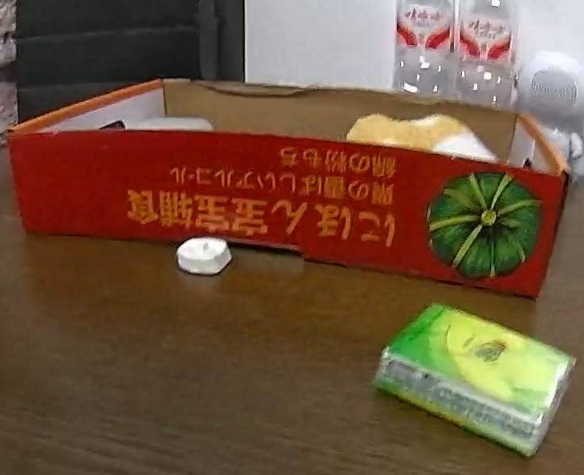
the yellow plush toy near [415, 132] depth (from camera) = 17.1 inches
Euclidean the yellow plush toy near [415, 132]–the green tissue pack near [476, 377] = 10.7 inches
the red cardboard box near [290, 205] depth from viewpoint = 12.4 inches
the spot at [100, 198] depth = 13.5 inches
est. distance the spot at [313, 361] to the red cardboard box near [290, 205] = 4.0 inches
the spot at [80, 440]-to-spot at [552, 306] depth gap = 4.2 inches
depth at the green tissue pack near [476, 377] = 7.7 inches
